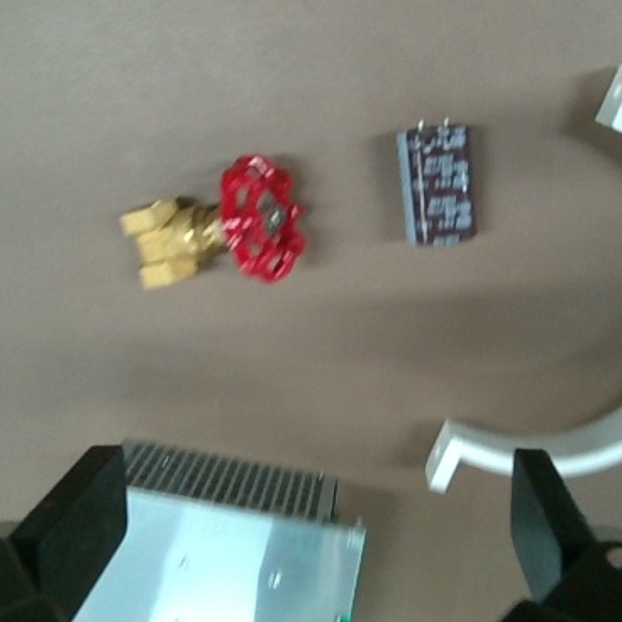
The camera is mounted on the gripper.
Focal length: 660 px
For the dark electrolytic capacitor to get to the red valve at pixel (258,212), it must be dragged across the image to the left.
The red-handled brass valve at pixel (178,233) is out of line with the gripper, and to fix that it must be moved in the image to the right.
